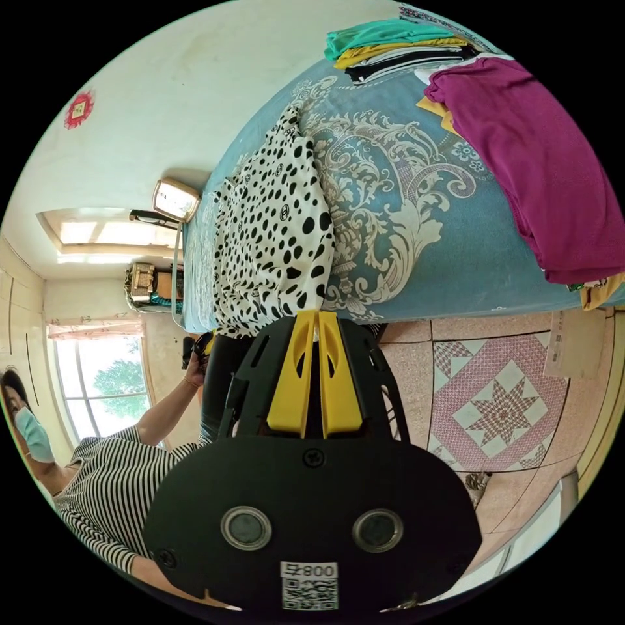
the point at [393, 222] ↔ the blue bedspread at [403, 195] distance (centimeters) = 5.6
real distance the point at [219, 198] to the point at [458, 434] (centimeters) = 197.1
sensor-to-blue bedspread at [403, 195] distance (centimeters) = 26.0
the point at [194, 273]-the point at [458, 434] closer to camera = point at [458, 434]
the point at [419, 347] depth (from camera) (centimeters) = 93.9
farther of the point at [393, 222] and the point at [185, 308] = point at [185, 308]
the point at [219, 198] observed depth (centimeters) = 85.3
